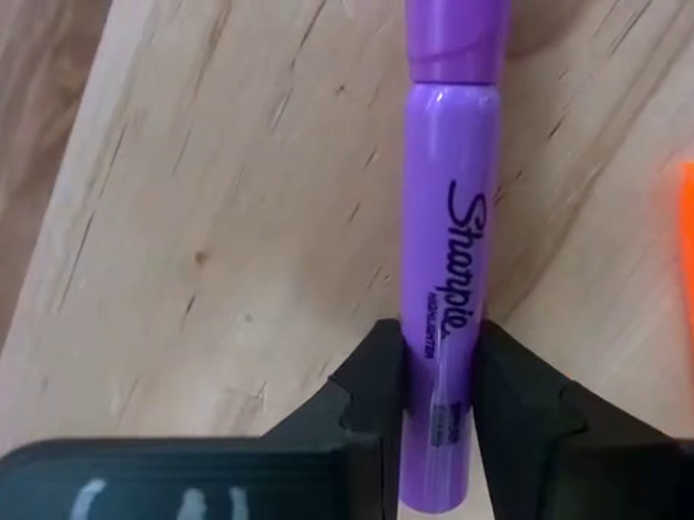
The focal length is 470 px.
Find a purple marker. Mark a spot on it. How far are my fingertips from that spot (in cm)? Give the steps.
Where the fingertips would meet: at (442, 346), depth: about 11.0 cm
Purple marker: at (441, 217), depth: about 7.1 cm
Ahead = object depth - fingertip depth = 7.1 - 11.0 = -3.9 cm
Right of the fingertips: about -0.4 cm
Down from the fingertips: about -2.6 cm
Distance = sqrt(ahead^2 + right^2 + down^2) = sqrt((-3.9)^2 + (-0.4)^2 + (-2.6)^2) = 4.7 cm
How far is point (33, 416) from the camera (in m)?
0.09
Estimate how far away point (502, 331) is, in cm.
8.8
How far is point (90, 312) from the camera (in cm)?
8.1
